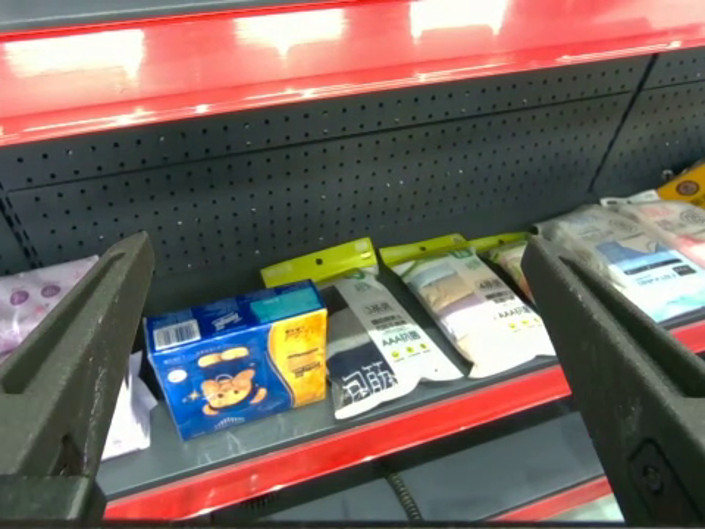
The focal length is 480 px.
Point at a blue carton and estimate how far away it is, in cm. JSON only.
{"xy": [235, 360], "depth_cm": 43.9}
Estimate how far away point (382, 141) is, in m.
0.633
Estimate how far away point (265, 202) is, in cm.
63.3
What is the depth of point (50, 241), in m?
0.577
